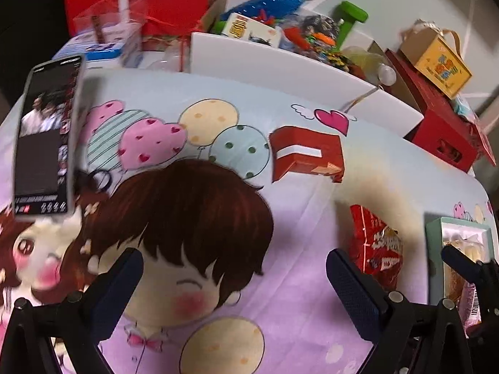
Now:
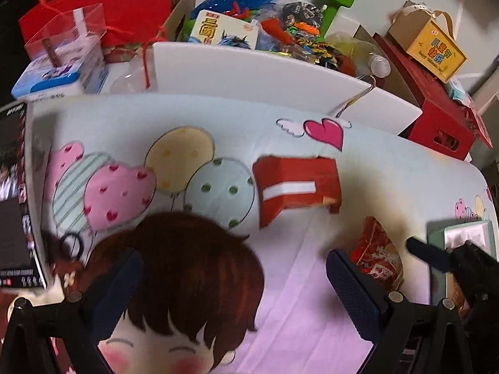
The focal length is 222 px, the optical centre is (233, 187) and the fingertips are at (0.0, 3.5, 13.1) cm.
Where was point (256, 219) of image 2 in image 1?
[270, 175]
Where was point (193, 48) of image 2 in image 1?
[225, 40]
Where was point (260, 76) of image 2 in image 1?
[279, 69]
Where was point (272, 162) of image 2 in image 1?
[286, 130]
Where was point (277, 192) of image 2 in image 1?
[288, 152]
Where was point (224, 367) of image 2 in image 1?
[228, 309]
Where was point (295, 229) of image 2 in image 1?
[302, 189]
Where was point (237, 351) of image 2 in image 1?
[242, 292]
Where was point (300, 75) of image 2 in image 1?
[313, 72]
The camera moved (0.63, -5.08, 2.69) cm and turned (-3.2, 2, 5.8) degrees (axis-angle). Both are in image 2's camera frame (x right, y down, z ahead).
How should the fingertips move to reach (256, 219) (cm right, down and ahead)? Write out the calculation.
Match in image 1: (270, 175)
Lens distortion: small
Without the rotation = (270, 175) rotated by (3.2, -2, -5.8) degrees = (260, 159)
Shift in y = 159 − 219 = -60 px
Pixels from centre = 159 − 187 = -28 px
Depth = (focal length × move down − pixels from centre × move ahead) / shift = (222 × (-5.08) − (-28) × 2.69) / (-60) = (-1127.76 − (-75.32)) / (-60) = -1052.44 / (-60) = 17.5 cm
Right of the camera = (x − centre x) × depth / focal length = (256 − 233) × 17.5 / 222 = 1.8 cm
Down from the camera = (y − centre y) × depth / focal length = (219 − 187) × 17.5 / 222 = 2.5 cm
Offset = (right, down, depth) − fingertips = (1.8, 2.5, 17.5) − (0.0, 3.5, 13.1) = (1.8, -1.0, 4.4) cm
If I closed now, would that point be between the fingertips? no
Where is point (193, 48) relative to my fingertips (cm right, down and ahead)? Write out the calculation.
Match in image 1: (225, 40)
Lens distortion: too large to triangulate
Depth ≈ 20.1 cm
Right of the camera ≈ -4.2 cm
Down from the camera ≈ -14.9 cm
Offset = (right, down, depth) − fingertips = (-4.2, -14.9, 20.1) − (0.0, 3.5, 13.1) = (-4.2, -18.4, 7.0) cm
If I closed now, would that point be between the fingertips? no
